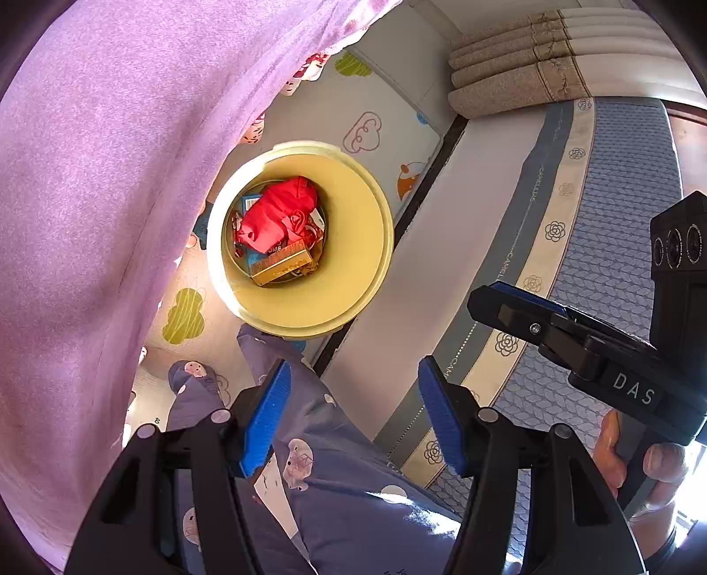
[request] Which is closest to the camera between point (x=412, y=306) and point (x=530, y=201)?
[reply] Point (x=530, y=201)
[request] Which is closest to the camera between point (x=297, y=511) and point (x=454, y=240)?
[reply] Point (x=297, y=511)
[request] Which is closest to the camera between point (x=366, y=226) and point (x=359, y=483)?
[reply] Point (x=359, y=483)
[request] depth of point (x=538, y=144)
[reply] 41.4 centimeters
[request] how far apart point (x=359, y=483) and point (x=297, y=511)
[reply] 9.0 centimeters
